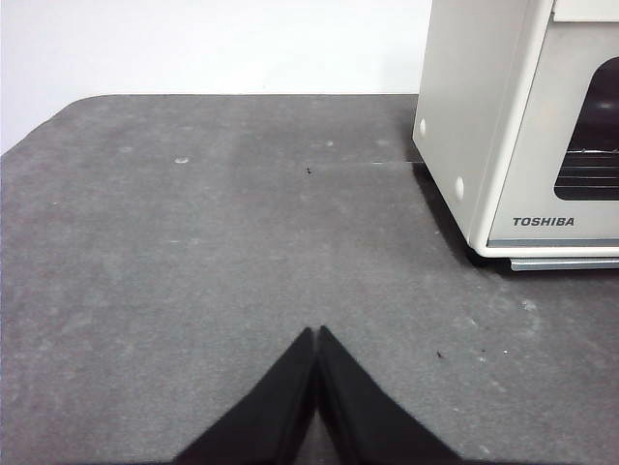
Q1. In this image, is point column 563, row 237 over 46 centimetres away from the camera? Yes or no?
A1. No

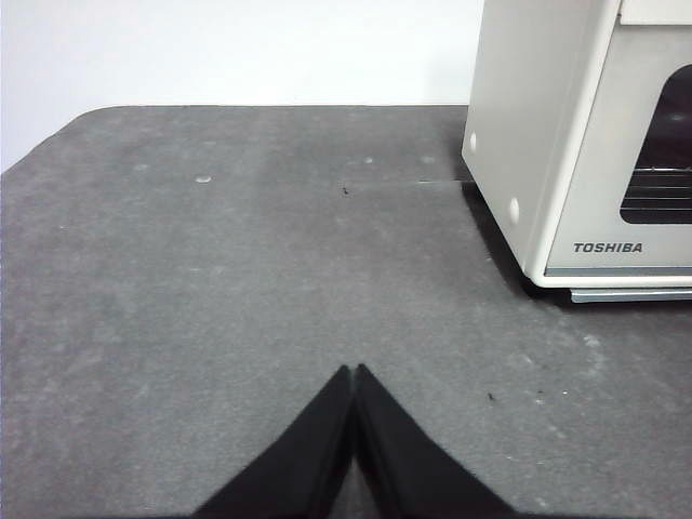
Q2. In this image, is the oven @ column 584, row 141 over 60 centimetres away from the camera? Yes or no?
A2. No

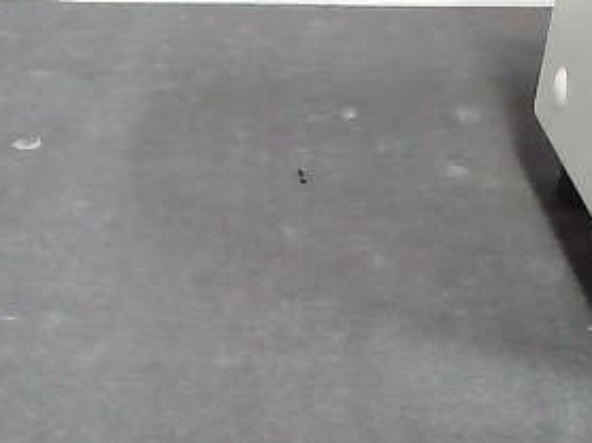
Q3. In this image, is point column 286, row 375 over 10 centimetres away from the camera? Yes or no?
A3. Yes

